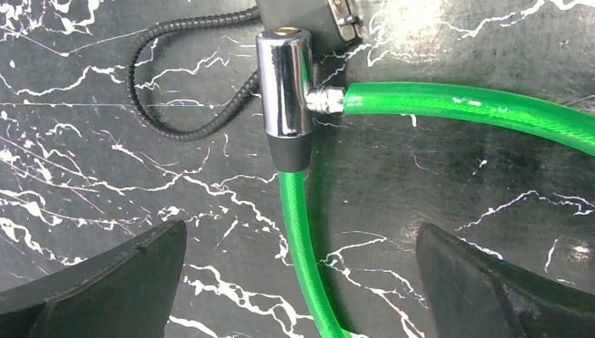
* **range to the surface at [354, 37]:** 0.16 m
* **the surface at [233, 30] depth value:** 0.19 m
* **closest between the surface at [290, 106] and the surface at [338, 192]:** the surface at [290, 106]
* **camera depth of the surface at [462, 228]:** 0.17 m
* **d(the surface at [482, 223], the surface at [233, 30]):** 0.15 m
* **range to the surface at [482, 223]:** 0.17 m
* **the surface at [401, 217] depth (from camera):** 0.18 m
